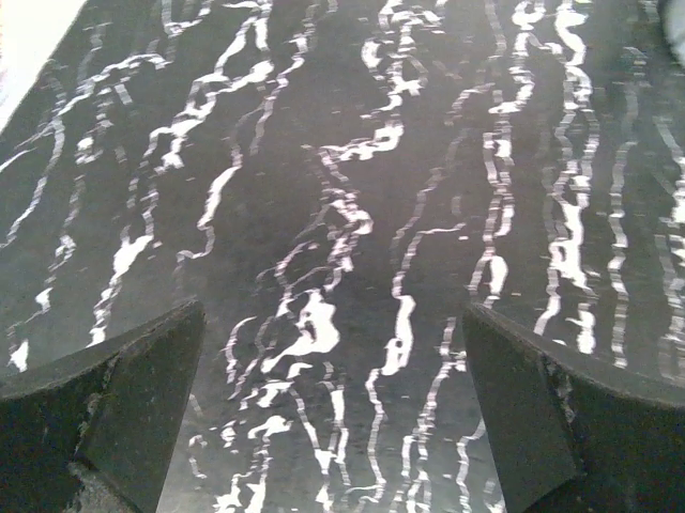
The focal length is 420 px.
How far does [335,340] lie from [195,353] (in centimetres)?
13.0

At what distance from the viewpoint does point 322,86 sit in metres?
0.316

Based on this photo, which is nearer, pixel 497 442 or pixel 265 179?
pixel 497 442

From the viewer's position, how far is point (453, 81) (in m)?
0.333

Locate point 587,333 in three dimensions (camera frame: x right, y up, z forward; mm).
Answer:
(174, -51, 286)

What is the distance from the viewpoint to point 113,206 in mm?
268

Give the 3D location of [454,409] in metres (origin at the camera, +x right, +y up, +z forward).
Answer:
(0.075, -0.093, 0.260)

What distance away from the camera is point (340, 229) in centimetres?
28.4

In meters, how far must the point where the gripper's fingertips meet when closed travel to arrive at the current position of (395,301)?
0.132

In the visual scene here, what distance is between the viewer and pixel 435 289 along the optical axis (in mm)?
281

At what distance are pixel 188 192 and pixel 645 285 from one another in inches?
13.03

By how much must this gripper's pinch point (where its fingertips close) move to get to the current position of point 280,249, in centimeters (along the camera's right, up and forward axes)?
(-3.4, 2.6, 12.5)

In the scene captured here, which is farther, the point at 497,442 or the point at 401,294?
the point at 401,294

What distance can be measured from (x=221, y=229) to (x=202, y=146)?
62mm

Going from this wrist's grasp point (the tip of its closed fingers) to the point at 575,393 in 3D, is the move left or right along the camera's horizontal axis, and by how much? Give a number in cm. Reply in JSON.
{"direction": "right", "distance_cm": 4.7}

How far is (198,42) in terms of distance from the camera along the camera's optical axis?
12.30 inches

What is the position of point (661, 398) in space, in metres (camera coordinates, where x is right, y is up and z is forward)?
(0.052, -0.022, 0.066)

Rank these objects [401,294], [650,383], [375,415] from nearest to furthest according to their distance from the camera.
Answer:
[650,383] < [375,415] < [401,294]

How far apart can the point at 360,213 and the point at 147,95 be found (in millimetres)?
172

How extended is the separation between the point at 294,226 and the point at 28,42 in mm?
233

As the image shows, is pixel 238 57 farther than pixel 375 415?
Yes

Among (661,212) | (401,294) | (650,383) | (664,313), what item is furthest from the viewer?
(661,212)

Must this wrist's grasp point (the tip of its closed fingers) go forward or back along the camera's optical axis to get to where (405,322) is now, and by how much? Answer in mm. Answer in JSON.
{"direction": "forward", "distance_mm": 122}

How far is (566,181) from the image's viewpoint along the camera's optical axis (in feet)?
1.051

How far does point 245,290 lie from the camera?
26.4 centimetres

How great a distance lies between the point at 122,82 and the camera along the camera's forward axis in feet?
0.965

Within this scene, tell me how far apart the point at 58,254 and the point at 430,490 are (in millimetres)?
265
